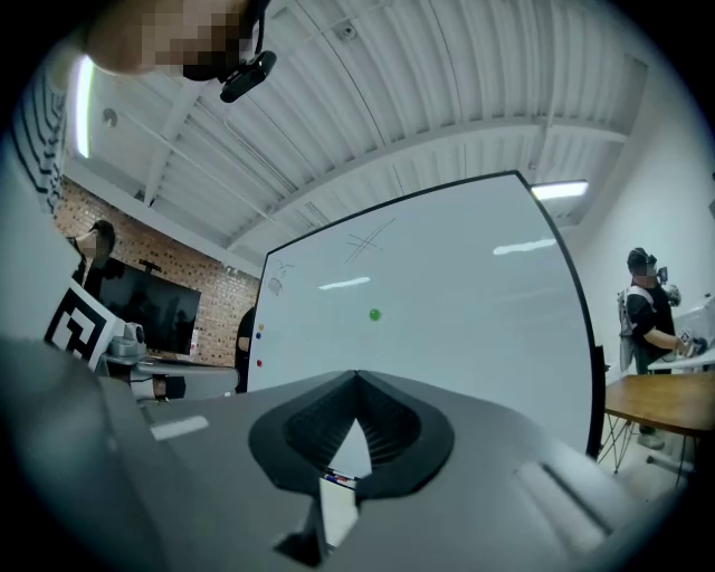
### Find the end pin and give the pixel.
No end pin in view, so I can't say.

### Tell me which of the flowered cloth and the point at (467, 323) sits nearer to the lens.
This image doesn't seem to have a flowered cloth in it.

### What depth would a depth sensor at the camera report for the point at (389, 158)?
approx. 1.46 m

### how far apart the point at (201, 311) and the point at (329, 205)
approx. 2.62 m

